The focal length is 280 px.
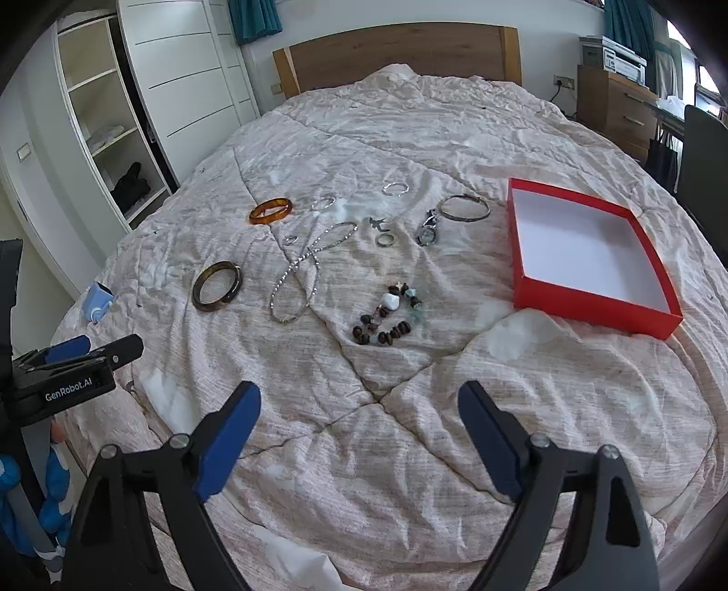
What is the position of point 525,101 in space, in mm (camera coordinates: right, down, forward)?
(726, -900, 812)

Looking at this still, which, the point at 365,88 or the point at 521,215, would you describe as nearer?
the point at 521,215

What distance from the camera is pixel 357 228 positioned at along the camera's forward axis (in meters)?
0.339

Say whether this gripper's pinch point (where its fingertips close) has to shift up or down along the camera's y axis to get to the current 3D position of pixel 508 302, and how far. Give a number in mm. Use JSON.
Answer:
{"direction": "up", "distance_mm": 40}

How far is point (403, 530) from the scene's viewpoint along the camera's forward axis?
0.131m

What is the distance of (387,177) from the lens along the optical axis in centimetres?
42.5

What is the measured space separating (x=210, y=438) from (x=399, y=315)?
0.198 m

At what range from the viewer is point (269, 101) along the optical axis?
1.560 m

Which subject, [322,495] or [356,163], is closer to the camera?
[322,495]

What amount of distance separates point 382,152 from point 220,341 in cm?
47.1

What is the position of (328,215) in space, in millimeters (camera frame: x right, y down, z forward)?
(-44, -126, 372)

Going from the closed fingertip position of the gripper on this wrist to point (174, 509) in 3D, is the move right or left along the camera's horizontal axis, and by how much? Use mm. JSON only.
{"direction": "left", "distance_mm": 44}

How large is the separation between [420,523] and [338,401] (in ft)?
0.373

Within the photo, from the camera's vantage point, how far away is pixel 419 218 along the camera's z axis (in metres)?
0.331

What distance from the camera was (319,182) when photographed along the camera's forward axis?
18.14 inches

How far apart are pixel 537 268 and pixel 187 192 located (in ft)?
3.009

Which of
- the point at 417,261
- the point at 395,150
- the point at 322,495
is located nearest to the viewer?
the point at 322,495

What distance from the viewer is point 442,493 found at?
14.0 centimetres

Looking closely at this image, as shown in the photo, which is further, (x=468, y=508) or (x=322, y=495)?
(x=322, y=495)

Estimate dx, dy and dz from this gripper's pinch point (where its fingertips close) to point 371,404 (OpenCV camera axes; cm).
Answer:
(0.7, 4.0, 8.1)

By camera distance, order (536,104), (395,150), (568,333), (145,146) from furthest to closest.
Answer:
(145,146) → (536,104) → (395,150) → (568,333)

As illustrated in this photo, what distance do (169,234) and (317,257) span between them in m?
0.388

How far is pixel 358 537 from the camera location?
5.26 inches

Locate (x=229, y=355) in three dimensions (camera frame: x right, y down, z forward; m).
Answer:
(-0.134, 0.050, 0.261)

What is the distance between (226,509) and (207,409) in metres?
0.094

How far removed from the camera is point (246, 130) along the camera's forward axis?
1.023 meters

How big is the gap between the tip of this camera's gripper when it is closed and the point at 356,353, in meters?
0.102
